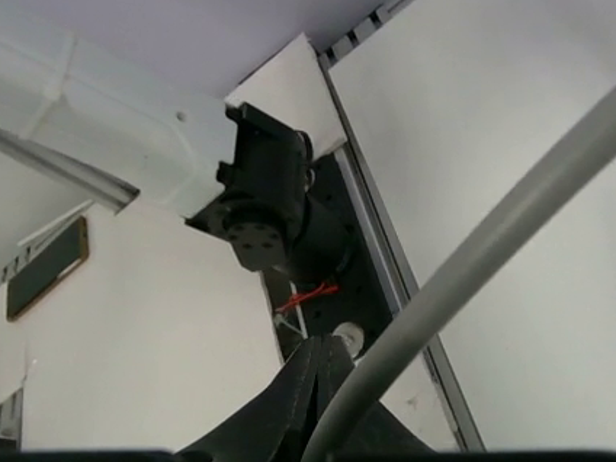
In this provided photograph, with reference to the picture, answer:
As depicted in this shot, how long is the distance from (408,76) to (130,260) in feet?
1.256

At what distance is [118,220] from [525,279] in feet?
1.771

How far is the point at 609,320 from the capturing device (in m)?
0.318

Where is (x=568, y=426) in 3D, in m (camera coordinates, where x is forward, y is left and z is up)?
(0.307, -0.147, -0.110)

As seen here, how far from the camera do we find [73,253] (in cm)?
76.2

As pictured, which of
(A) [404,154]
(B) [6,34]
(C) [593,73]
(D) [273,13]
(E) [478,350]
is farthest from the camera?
(D) [273,13]

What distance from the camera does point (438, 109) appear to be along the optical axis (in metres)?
0.477

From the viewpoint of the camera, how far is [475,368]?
35.7 cm

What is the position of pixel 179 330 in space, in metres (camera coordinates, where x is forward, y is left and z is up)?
(0.568, 0.126, -0.099)

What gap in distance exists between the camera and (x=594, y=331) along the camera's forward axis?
0.320 m

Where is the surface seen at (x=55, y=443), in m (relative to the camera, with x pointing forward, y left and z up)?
(0.622, 0.274, -0.232)

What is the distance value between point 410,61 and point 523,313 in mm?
270

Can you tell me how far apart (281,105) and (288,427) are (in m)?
0.557

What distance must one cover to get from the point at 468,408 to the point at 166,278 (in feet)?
1.231

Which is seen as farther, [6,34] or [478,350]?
[478,350]

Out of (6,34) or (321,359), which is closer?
(321,359)

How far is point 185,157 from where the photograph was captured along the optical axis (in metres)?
0.337

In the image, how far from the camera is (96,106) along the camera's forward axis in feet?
1.024

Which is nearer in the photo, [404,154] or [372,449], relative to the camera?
[372,449]

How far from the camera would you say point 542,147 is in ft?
1.306

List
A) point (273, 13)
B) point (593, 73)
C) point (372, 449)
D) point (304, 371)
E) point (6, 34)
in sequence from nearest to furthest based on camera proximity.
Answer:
point (372, 449), point (304, 371), point (6, 34), point (593, 73), point (273, 13)

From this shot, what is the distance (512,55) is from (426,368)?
256mm

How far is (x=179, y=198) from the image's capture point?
360 mm
